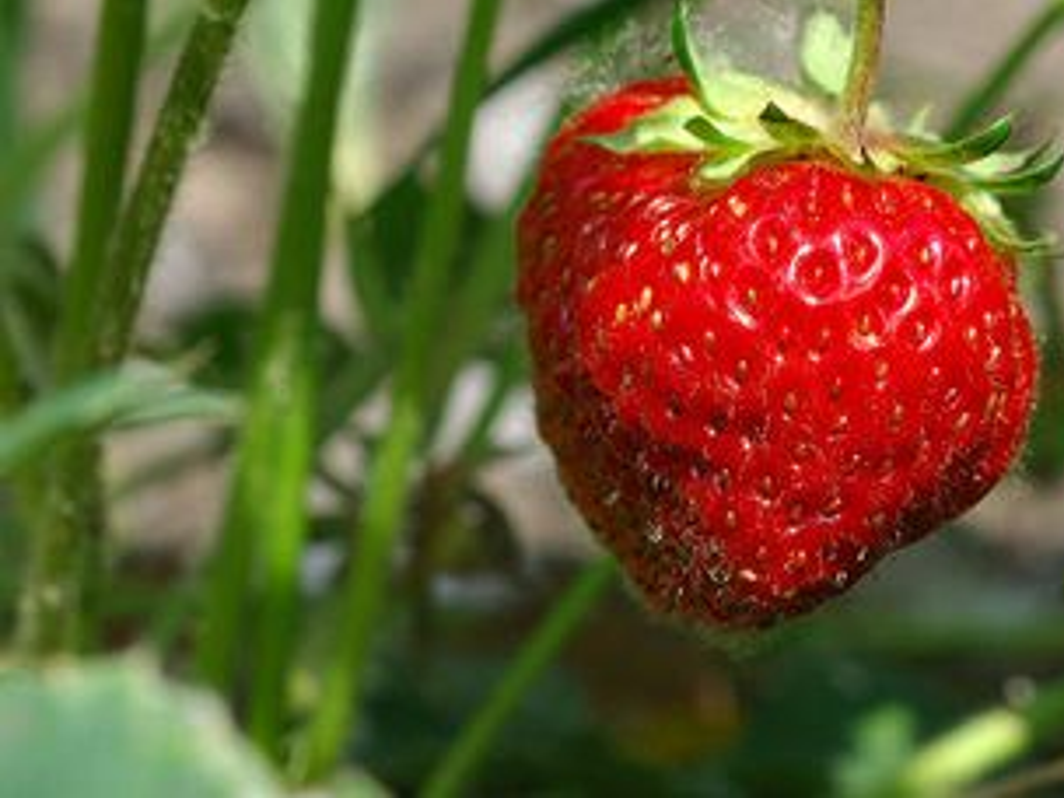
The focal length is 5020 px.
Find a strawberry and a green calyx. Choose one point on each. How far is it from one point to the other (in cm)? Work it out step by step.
Strawberry: at (771, 337), depth: about 30.9 cm
Green calyx: at (820, 131), depth: about 31.7 cm
Gap across the image: about 1.3 cm
Depth gap = 31.7 - 30.9 = 0.8 cm
Total distance = sqrt(gap across the image^2 + depth gap^2) = sqrt(1.3^2 + 0.8^2) = 1.5 cm
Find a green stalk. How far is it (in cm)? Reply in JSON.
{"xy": [418, 344], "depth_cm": 35.7}
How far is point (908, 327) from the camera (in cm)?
31.0
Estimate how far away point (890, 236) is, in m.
0.312
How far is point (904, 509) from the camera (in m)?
0.313
